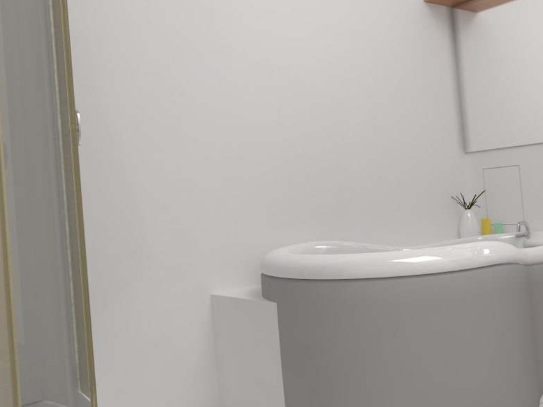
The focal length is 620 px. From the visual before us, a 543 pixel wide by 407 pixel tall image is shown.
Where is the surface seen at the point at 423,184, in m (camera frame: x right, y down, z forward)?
(0.85, -0.11, 3.44)

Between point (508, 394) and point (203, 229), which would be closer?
point (508, 394)

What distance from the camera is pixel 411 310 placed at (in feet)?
6.42

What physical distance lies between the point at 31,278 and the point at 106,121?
24.8 inches

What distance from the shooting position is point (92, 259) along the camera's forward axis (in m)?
2.30

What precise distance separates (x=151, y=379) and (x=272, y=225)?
83cm

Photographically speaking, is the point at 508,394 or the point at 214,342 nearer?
the point at 508,394

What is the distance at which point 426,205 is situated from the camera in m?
3.45

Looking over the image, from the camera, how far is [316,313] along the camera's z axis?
2068 mm

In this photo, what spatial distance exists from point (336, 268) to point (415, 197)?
1507 millimetres

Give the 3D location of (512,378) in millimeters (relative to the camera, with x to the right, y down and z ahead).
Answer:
(809, 587, 2073)

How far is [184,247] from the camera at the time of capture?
2528mm

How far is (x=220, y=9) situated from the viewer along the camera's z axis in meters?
2.68

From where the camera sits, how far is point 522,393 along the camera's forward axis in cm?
211

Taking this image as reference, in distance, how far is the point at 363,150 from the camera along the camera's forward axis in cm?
317

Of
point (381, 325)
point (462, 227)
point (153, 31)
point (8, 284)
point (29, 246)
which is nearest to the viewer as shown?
point (8, 284)

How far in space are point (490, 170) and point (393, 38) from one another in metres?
0.96

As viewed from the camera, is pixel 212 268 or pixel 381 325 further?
pixel 212 268

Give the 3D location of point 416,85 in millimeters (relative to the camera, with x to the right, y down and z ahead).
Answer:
(815, -664, 3445)

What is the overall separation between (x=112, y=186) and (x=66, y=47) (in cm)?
72

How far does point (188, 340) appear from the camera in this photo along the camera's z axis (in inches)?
99.3

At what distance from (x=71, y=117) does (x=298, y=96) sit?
1383mm

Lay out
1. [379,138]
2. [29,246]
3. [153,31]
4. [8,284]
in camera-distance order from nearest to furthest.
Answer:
[8,284], [29,246], [153,31], [379,138]
